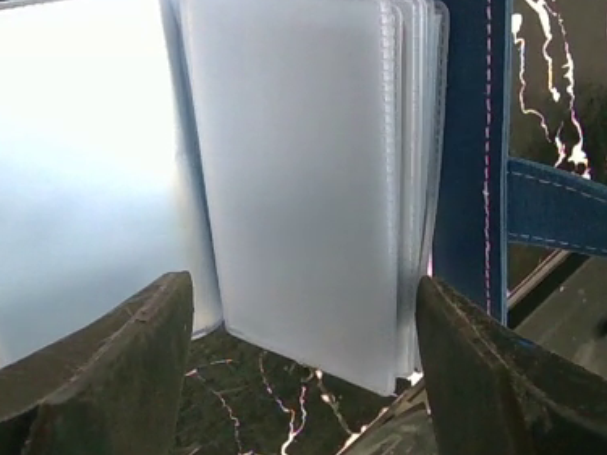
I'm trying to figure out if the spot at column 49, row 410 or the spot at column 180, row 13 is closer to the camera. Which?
spot at column 49, row 410
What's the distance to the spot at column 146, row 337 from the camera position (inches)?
4.3
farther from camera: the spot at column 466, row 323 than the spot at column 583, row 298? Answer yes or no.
No.
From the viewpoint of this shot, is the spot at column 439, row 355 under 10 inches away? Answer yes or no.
Yes.
